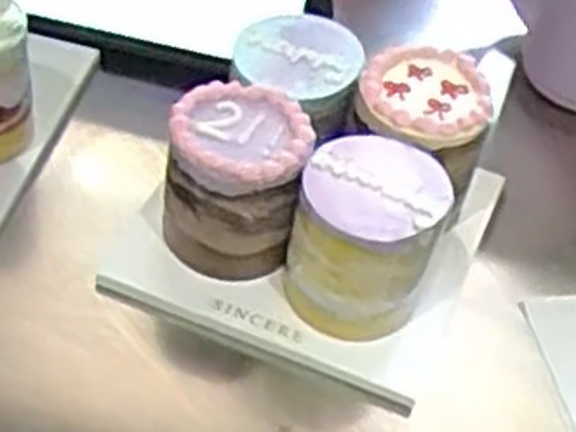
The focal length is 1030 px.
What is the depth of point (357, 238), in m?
0.402
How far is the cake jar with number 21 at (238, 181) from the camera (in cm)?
44.1
